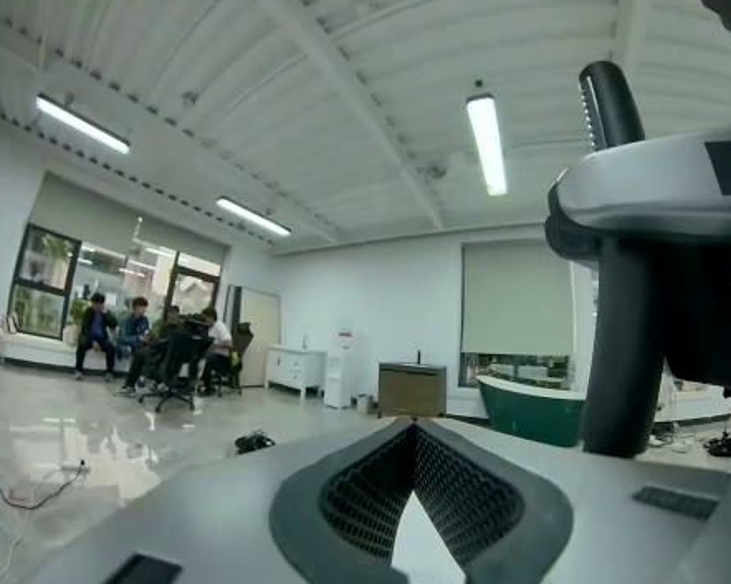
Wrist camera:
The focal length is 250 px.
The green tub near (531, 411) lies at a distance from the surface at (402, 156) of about 2.81 m.
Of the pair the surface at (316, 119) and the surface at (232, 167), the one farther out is the surface at (232, 167).
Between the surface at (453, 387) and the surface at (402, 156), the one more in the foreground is the surface at (402, 156).
